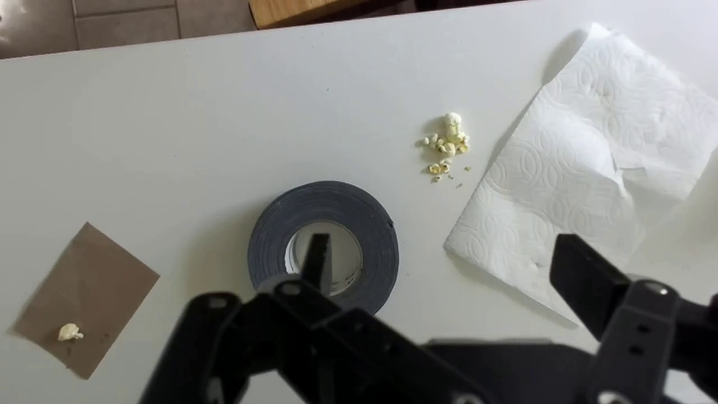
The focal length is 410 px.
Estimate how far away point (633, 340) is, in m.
0.087
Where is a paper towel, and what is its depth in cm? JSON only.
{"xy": [561, 162], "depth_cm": 42.3}
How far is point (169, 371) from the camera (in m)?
0.085
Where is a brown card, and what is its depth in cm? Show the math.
Location: (93, 287)
Opposite edges: (47, 275), (123, 328)
Span in pixels = √((123 − 47)² + (328 − 275)²) = 93 px
Real span ≈ 10.9 cm
Depth = focal length × real span ÷ span in pixels = 410 × 10.9 ÷ 93 = 48.1 cm
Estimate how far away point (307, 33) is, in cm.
43.5
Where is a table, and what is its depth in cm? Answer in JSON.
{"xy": [169, 123], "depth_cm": 45.6}
